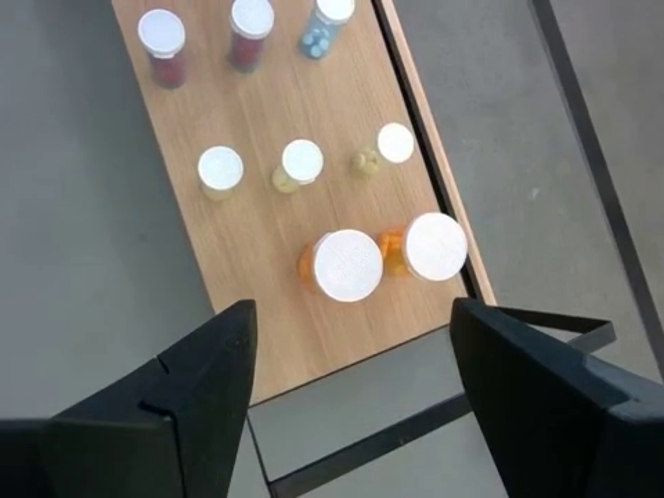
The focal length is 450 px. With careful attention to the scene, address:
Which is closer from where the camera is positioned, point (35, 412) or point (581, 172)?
point (35, 412)

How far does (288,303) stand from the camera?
33.6cm

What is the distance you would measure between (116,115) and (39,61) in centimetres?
6.8

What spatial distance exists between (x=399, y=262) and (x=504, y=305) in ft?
3.729

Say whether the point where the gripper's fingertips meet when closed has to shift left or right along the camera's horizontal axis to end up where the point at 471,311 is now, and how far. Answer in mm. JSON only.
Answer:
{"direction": "right", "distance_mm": 22}

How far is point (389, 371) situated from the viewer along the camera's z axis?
39.8 cm

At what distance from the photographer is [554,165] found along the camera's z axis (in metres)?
1.448

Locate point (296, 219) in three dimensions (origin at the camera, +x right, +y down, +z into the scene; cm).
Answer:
(-2.7, -2.2, 34.1)

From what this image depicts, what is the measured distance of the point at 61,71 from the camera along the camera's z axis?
0.342m

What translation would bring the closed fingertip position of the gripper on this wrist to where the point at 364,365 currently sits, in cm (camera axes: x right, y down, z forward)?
(2.0, 8.3, 28.2)

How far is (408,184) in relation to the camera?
1.207 feet

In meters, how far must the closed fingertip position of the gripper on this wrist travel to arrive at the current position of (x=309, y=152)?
0.187

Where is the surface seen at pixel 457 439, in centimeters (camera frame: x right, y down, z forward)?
(11.4, 17.4, 41.3)

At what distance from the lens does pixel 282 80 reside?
0.344 meters

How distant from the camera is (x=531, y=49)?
4.764ft

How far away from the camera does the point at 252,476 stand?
364 mm

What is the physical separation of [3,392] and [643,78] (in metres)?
1.960

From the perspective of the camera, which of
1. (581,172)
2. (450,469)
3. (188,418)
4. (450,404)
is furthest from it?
(581,172)

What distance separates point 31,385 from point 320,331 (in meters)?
0.217

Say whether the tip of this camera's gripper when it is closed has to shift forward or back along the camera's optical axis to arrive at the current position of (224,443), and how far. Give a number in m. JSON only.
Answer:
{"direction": "back", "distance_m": 0.029}

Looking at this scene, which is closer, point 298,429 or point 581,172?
point 298,429

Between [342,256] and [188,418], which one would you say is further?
[342,256]

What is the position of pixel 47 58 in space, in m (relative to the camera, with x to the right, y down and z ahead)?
(-0.220, -0.147, 0.340)

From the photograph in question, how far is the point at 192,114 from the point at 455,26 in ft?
4.240

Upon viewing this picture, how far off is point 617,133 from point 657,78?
0.288 meters

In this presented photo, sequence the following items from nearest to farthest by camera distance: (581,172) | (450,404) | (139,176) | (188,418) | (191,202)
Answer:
(188,418), (450,404), (191,202), (139,176), (581,172)

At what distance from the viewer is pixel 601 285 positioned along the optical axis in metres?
1.477
